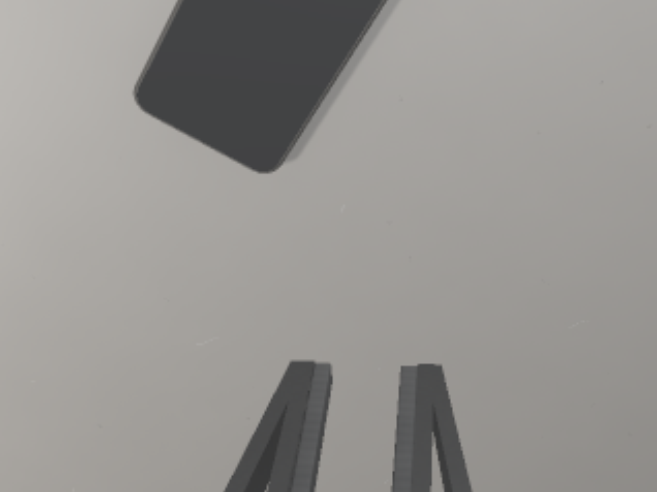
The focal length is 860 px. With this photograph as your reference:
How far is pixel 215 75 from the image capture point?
38.8 centimetres

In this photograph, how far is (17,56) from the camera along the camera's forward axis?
40.4cm

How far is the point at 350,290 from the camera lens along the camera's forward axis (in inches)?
18.07

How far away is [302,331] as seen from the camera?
18.87 inches

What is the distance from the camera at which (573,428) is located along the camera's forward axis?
499 millimetres

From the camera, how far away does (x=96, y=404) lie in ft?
1.739

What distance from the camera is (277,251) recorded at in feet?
1.476
